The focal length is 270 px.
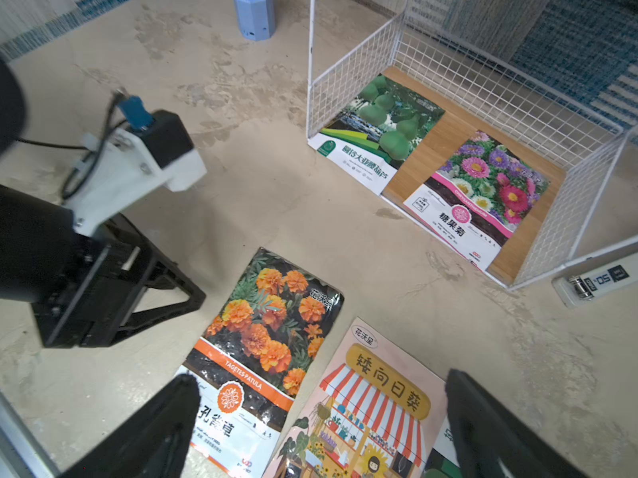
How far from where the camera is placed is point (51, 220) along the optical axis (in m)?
0.160

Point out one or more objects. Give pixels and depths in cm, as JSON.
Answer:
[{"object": "sunflower bag", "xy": [373, 397], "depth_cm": 25.9}]

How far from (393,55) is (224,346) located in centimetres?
45.7

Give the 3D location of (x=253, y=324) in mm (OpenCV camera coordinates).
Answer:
(-68, 83, 279)

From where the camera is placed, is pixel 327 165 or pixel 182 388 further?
pixel 327 165

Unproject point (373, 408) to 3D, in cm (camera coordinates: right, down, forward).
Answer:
(5.2, 15.0, 25.6)

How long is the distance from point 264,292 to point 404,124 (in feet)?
0.935

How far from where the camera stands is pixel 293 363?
0.871 ft

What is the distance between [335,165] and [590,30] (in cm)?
42.1

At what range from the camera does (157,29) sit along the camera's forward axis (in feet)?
1.485

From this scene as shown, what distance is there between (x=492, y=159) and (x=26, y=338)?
0.564 m

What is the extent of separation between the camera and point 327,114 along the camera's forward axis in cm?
37.9

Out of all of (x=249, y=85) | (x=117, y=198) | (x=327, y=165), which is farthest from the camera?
(x=249, y=85)

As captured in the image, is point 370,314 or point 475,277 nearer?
point 370,314

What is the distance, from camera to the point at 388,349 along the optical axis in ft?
0.909

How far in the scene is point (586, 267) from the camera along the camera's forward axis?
0.312m

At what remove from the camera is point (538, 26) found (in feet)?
1.363

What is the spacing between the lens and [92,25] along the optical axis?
448 millimetres
